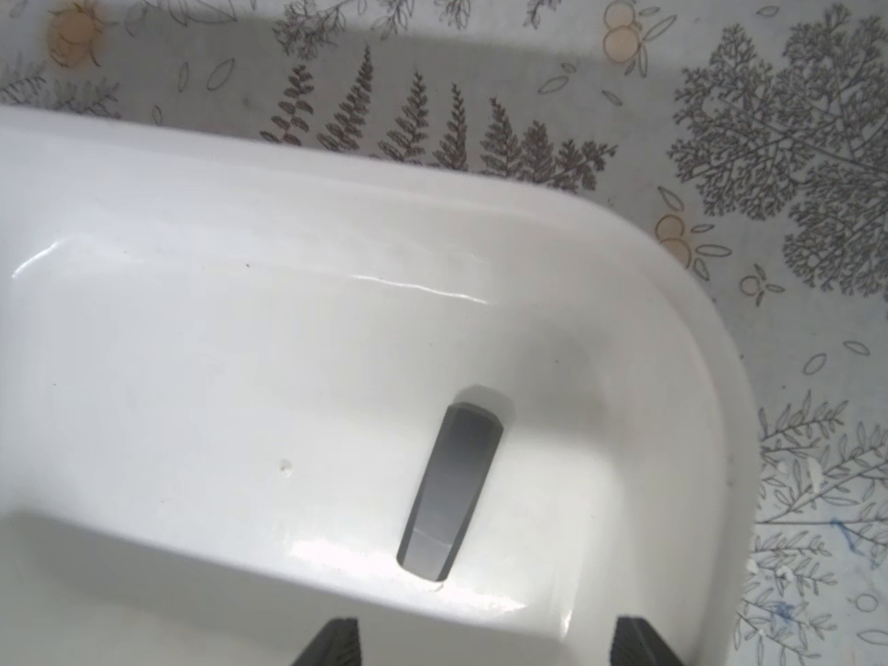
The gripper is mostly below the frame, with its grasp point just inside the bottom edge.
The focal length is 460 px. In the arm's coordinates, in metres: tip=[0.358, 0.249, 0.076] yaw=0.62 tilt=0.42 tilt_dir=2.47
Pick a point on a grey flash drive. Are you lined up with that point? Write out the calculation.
Grey flash drive: pixel (449, 492)
Where the gripper would land: (509, 533)
Offset right in the picture ≈ -0.020 m
Offset up in the picture ≈ 0.014 m
Picture right, in the arm's axes = (cos(yaw), sin(yaw)) = (cos(0.62), sin(0.62)) = (0.814, 0.581)
Picture up, in the arm's axes = (-sin(yaw), cos(yaw)) = (-0.581, 0.814)
Move = offset right × picture right + offset up × picture up = -0.020 × (0.814, 0.581) + 0.014 × (-0.581, 0.814) = (-0.024, 0.000) m
New position = tip + move = (0.358, 0.249) + (-0.024, 0.000) = (0.334, 0.249) m
Distance to move = √((-0.024)² + 0.000²) = 0.024 m
Lined up (within 0.02 m)? 0.024 ≥ 0.02, so no
